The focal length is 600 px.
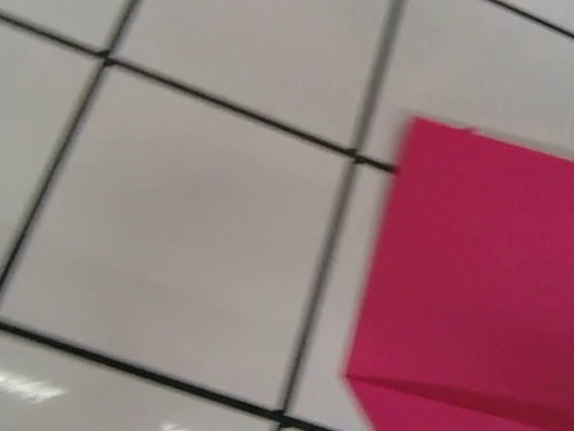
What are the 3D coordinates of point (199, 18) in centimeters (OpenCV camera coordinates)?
(-3.4, -7.6, 23.0)

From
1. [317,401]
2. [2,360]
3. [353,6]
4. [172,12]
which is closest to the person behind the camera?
[2,360]

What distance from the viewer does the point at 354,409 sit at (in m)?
0.203

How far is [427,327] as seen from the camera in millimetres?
217

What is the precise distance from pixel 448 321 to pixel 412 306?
15 millimetres

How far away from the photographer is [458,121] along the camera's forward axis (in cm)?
24.8

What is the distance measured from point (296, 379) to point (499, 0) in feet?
0.634

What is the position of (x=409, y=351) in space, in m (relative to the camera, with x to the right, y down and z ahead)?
(0.043, 0.049, 0.213)

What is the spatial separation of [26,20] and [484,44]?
7.39 inches

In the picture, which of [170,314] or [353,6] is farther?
[353,6]

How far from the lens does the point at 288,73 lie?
0.766 feet

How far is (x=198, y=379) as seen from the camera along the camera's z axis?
193 millimetres

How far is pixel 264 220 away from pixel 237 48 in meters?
0.069

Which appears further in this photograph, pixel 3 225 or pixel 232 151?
pixel 232 151

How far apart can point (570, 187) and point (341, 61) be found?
109 millimetres

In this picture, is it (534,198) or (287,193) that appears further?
(534,198)

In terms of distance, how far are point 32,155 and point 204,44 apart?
0.076 m

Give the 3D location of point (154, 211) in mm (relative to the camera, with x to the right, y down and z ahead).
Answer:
(-46, -1, 204)

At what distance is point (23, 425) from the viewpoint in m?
0.176

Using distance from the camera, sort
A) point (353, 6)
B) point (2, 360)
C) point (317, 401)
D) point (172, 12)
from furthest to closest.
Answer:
1. point (353, 6)
2. point (172, 12)
3. point (317, 401)
4. point (2, 360)

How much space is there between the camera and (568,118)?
263mm

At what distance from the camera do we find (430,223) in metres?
0.230

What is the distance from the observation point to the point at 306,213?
0.219m
